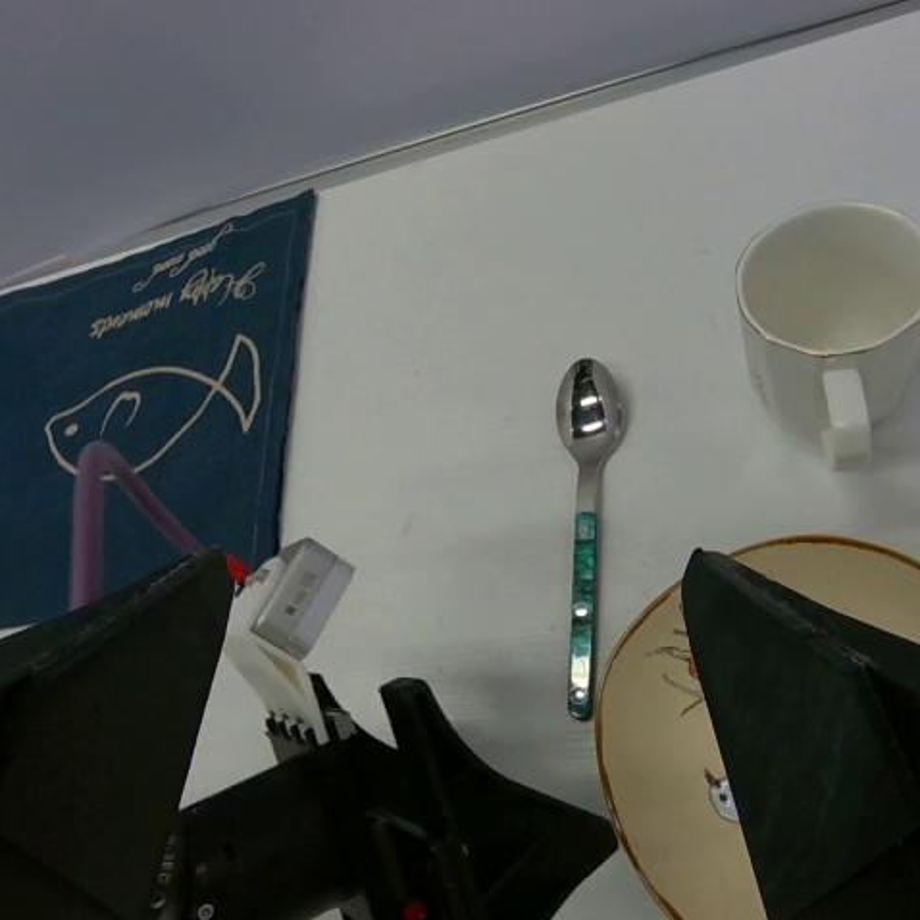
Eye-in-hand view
What is the separation between the fingertips and the cup? Looks like 12.6 in.
